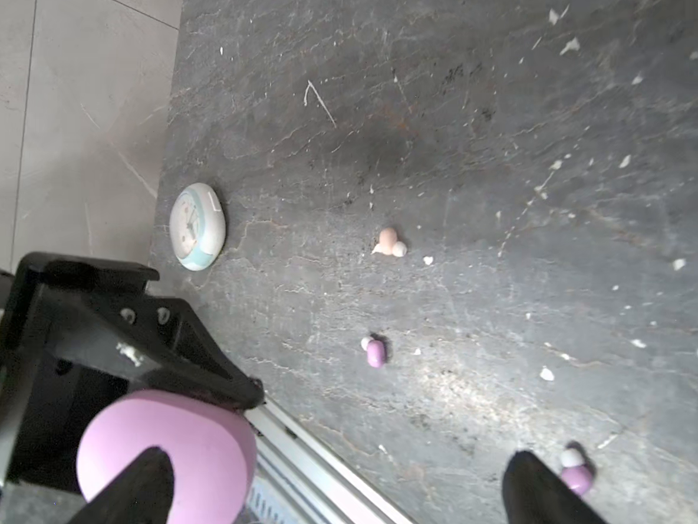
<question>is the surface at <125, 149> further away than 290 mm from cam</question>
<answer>Yes.</answer>
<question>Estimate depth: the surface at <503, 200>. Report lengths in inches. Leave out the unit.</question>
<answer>11.3</answer>
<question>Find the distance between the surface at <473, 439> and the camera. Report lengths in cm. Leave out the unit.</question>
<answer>30.4</answer>
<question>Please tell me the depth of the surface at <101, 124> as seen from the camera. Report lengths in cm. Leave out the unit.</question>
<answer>65.3</answer>
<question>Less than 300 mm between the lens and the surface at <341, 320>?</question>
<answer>No.</answer>
